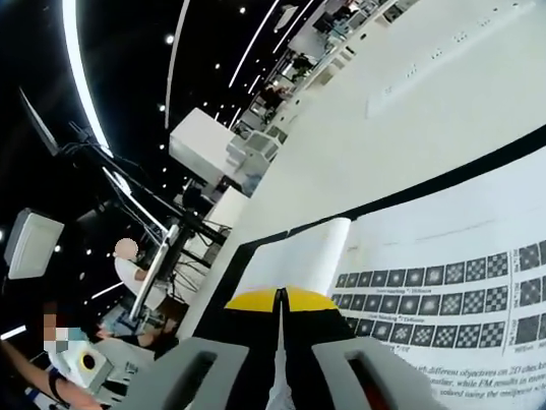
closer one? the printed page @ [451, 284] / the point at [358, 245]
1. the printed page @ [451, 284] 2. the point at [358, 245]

1

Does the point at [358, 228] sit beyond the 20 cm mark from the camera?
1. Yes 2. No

2

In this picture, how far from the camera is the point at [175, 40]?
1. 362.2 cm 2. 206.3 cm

2

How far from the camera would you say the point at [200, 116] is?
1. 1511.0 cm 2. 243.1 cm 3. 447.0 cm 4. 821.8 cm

3

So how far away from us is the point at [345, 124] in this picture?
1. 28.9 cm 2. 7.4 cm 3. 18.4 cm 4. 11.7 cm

1

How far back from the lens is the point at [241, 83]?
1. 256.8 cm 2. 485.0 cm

2

